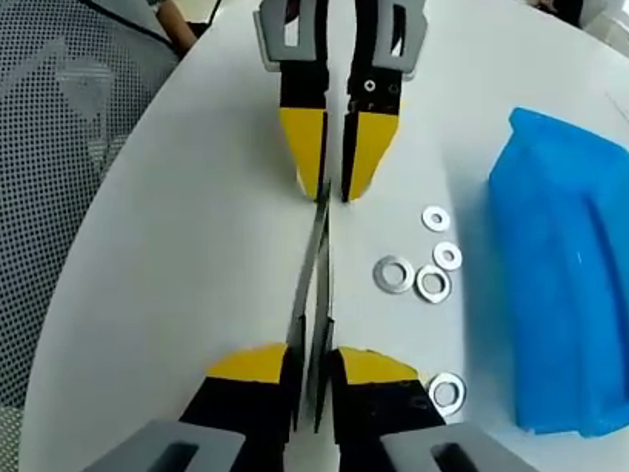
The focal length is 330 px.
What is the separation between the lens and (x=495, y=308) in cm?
14.1

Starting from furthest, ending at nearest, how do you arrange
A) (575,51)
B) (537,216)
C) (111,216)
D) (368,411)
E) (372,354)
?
1. (575,51)
2. (111,216)
3. (537,216)
4. (372,354)
5. (368,411)

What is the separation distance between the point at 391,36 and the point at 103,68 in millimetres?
199

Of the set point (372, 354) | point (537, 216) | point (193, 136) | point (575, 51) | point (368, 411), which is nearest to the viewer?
point (368, 411)

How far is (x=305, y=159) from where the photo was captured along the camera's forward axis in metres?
0.15

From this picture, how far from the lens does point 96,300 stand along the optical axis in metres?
0.13

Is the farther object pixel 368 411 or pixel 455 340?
pixel 455 340

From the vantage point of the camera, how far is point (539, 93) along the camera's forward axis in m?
0.27

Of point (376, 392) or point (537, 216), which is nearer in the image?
point (376, 392)

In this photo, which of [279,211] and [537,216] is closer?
[537,216]

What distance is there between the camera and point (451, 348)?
13.1 centimetres

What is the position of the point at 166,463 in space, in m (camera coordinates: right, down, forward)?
(-0.029, 0.046, 0.048)

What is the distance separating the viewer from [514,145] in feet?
0.49

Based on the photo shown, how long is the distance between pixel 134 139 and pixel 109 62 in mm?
71

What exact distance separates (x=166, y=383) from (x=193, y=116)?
0.17 meters

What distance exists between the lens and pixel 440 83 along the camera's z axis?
0.805 ft

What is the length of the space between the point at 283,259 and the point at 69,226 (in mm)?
154

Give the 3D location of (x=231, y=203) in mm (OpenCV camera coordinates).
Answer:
(-43, -16, 165)

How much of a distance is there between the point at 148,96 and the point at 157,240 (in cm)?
15.0

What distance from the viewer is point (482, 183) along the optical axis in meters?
0.18

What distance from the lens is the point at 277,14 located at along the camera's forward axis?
0.12 metres

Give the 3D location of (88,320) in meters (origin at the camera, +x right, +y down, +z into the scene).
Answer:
(-0.106, 0.043, 0.124)

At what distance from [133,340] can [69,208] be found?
0.388 feet
